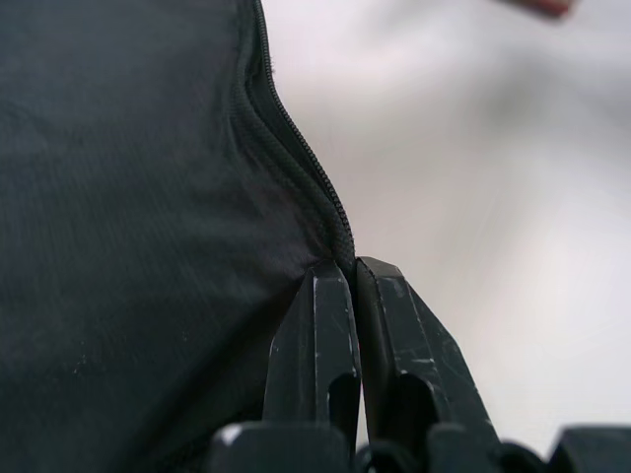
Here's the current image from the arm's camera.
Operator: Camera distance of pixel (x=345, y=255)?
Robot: Approx. 92 mm
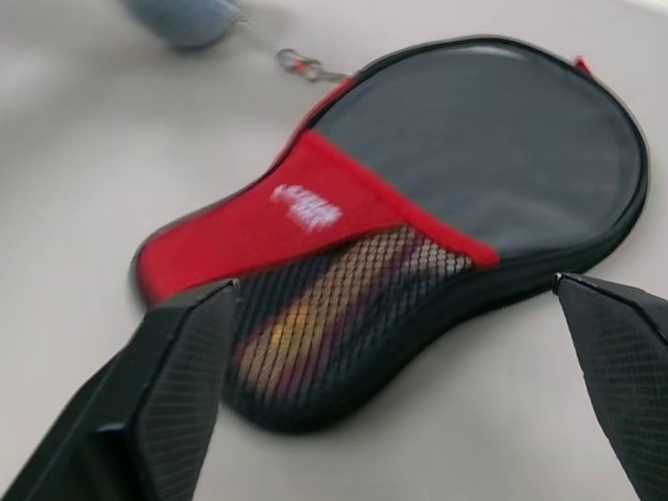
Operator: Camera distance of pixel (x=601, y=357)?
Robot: Approx. 87 mm
